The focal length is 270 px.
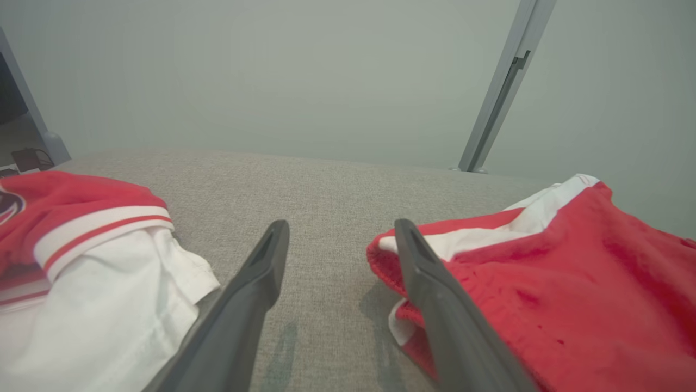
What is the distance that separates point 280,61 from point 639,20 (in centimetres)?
70.2

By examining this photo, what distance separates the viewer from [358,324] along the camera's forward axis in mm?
148

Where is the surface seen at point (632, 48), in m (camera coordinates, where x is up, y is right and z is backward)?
(0.324, 0.574, -0.503)

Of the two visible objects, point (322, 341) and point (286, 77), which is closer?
point (322, 341)

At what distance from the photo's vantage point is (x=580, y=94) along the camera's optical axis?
0.562m

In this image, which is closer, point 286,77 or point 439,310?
point 439,310

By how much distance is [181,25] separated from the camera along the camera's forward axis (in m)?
0.471

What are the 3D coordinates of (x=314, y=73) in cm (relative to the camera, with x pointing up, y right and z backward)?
(26.7, -6.8, -52.8)

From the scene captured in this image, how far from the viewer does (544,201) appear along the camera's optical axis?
0.232m

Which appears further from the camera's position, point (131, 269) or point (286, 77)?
point (286, 77)

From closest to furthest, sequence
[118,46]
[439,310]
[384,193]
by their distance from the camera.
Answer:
[439,310] → [384,193] → [118,46]

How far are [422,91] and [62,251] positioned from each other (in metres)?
0.582

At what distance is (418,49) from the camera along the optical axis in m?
0.506

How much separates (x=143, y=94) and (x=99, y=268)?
577 mm

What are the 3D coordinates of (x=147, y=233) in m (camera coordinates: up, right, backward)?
(-0.013, -0.109, -0.143)

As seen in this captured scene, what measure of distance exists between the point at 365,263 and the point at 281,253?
0.101m

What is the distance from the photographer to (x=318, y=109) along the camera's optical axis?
0.569m

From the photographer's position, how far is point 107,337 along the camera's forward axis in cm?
11.0

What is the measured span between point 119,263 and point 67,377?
50 millimetres

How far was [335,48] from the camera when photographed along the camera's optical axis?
1.649 feet

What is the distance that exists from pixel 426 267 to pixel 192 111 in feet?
2.096

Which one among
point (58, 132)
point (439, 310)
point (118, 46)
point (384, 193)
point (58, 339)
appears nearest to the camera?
point (439, 310)

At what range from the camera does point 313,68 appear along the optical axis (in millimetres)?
522
